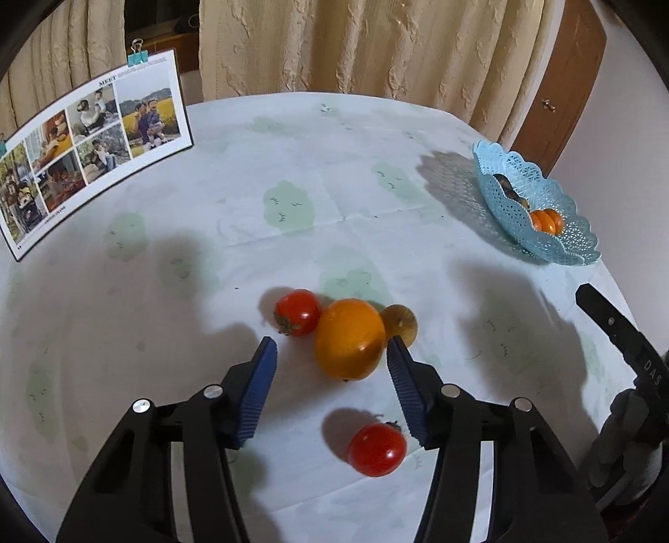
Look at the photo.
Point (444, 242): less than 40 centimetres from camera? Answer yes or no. Yes
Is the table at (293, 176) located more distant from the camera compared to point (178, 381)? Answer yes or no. Yes
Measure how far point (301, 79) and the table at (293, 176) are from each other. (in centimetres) 53.8 centimetres
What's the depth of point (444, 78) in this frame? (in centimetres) 59.2 centimetres
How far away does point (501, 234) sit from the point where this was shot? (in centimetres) 24.2 centimetres
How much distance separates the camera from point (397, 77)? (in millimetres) 529 millimetres
